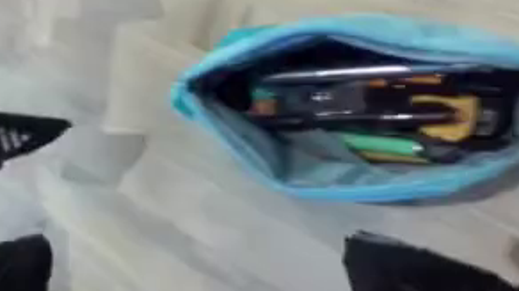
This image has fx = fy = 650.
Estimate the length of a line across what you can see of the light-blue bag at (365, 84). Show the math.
True span ≈ 10.6 cm
Endpoints: (365, 15), (365, 201)
Span in pixels = 201 - 15 = 186 px
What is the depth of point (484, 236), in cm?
40.9
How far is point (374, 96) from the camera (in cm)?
41.4
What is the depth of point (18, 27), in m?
0.619
